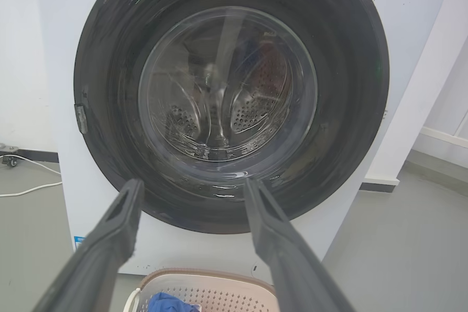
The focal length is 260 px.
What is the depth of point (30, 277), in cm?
65.7
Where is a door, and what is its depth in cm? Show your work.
Position in the image: (351, 120)
Edge pixels: (75, 111), (383, 111)
Size in the image = 383 - 75 = 308 px
Actual size ~ 49.6 cm
Depth = focal length * actual size / size in the image = 260 * 49.6 / 308 = 41.9 cm
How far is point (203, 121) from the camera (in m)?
0.51
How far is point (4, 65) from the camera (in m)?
0.97
